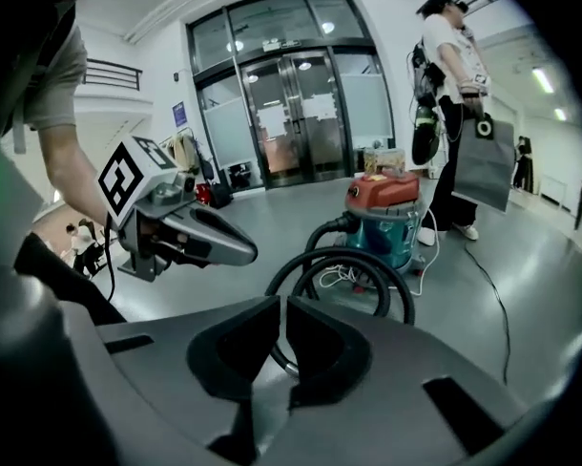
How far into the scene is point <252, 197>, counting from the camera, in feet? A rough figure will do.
The camera is 8 feet from point <252, 197>.

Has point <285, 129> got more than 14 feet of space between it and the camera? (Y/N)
N

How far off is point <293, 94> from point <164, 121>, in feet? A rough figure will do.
About 9 feet.

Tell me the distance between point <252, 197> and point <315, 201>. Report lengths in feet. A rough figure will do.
Close to 4 feet.

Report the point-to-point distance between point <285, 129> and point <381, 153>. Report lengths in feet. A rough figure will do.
The distance is about 6 feet.

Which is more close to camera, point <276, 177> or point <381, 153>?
Going with point <381, 153>.

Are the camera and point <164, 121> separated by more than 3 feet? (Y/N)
Y

